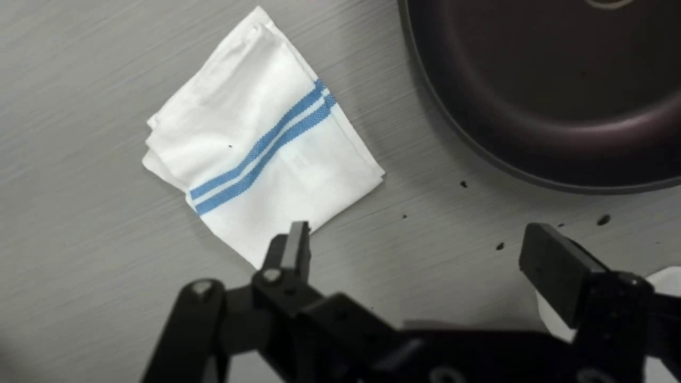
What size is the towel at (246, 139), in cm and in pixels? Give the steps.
Actual size: about 16.2 cm
Edge pixels: (193, 75), (319, 226)
Apparent size = sqrt((319 - 193)^2 + (226 - 75)^2) = 197 px
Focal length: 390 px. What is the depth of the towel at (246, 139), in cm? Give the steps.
Depth = focal length * actual size / apparent size = 390 * 16.2 / 197 = 32.1 cm
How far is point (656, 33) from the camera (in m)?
0.283
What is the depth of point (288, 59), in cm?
30.1
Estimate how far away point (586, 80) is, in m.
0.297
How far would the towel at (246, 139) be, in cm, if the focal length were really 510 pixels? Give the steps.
Depth = focal length * actual size / apparent size = 510 * 16.2 / 197 = 41.9 cm
